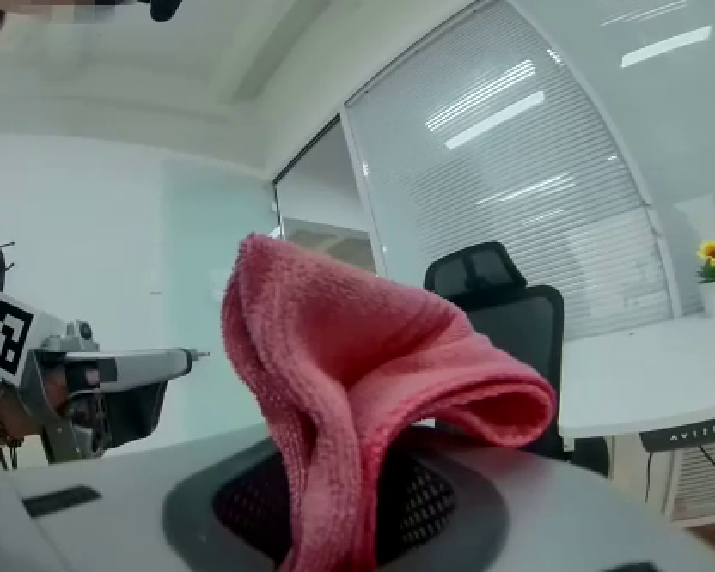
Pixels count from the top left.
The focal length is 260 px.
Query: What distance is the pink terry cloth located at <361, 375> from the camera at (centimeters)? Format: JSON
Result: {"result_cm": 8.7}
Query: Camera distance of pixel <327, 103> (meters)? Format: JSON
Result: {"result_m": 1.562}
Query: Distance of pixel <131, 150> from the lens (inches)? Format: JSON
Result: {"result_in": 53.2}
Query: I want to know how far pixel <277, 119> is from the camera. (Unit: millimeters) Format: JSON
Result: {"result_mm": 1993}
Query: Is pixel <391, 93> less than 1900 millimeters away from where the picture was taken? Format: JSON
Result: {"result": true}
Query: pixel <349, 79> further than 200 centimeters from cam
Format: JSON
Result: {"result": false}
